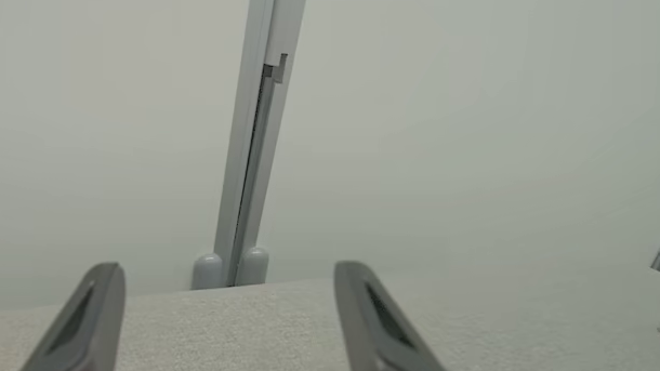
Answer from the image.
Prompt: the depth at the spot at <437, 32>, in metres?
Response: 0.738 m

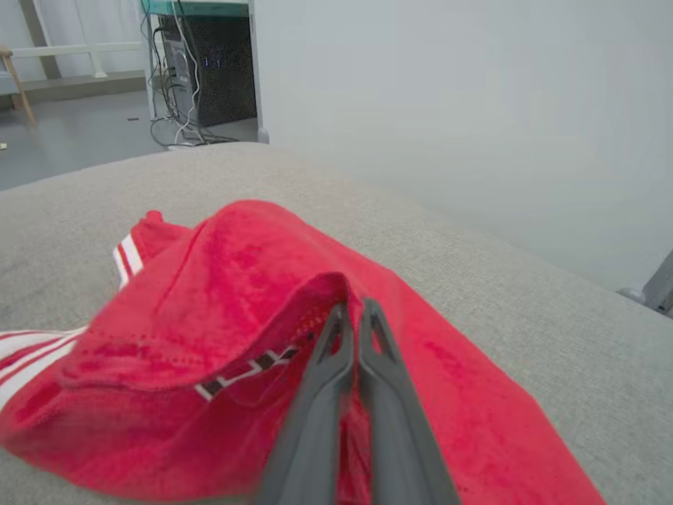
Prompt: the depth at the spot at <552, 253>, in metres?
Response: 0.581 m

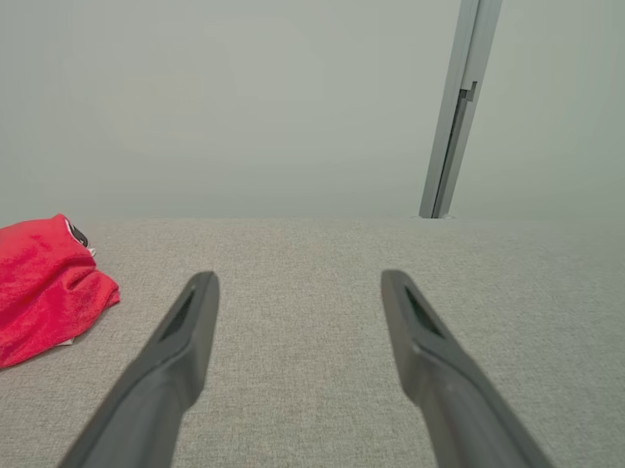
Prompt: the depth at the spot at <387, 29>, in metres?
Response: 0.689 m

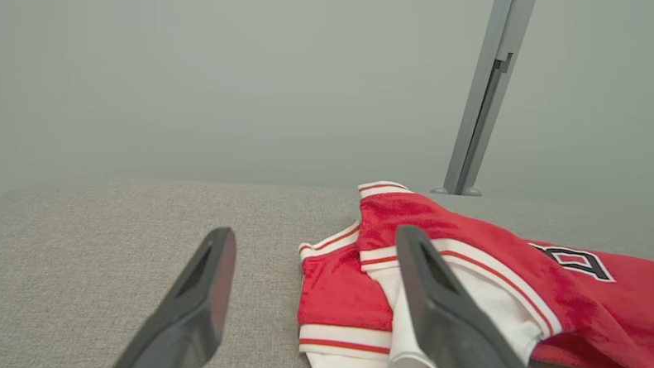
Prompt: the depth at the spot at <349, 339>, in metres?
Response: 0.243 m

